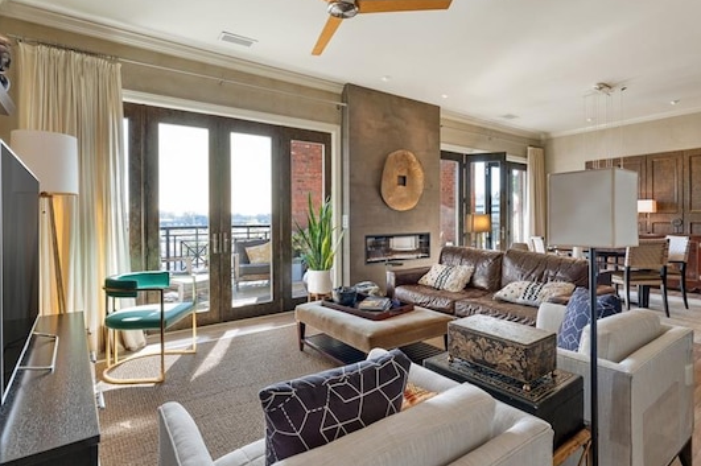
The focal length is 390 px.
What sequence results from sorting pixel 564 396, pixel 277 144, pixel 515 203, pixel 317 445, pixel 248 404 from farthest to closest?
pixel 515 203 → pixel 277 144 → pixel 248 404 → pixel 564 396 → pixel 317 445

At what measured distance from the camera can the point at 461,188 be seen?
684 cm

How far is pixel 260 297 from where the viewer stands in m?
4.75

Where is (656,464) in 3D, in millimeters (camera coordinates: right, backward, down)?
(1269, -1603, 954)

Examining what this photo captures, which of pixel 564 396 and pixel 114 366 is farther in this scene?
pixel 114 366

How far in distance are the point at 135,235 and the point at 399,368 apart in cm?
359

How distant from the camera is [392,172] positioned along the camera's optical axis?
543 cm

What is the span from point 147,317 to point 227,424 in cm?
115

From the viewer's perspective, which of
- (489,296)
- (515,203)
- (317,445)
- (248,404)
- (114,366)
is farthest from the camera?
(515,203)

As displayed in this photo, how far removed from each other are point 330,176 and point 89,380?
13.0ft

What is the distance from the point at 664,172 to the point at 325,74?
6.00 meters

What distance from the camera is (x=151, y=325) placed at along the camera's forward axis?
2977mm

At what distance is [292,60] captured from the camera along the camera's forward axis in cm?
428

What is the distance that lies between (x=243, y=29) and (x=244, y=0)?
0.52m

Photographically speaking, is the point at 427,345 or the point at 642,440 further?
the point at 427,345

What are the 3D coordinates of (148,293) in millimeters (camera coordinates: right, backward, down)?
(-1966, -3917, 588)

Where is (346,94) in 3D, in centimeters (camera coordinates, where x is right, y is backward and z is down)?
(-4, -506, -182)

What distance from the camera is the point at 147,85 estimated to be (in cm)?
381

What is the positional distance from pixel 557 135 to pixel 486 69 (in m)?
4.30

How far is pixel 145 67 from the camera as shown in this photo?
3802mm

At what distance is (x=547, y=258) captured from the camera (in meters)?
3.78

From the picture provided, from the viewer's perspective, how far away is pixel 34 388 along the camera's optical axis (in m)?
1.41

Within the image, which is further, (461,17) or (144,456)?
(461,17)
